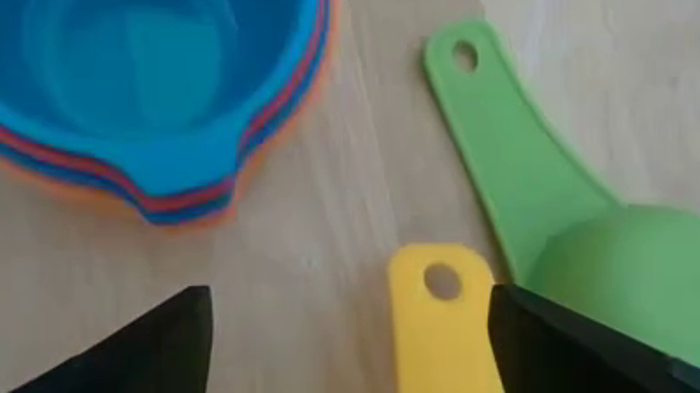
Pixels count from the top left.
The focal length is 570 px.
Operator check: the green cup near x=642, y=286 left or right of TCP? right
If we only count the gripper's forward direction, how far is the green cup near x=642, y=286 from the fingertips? 0.029 m
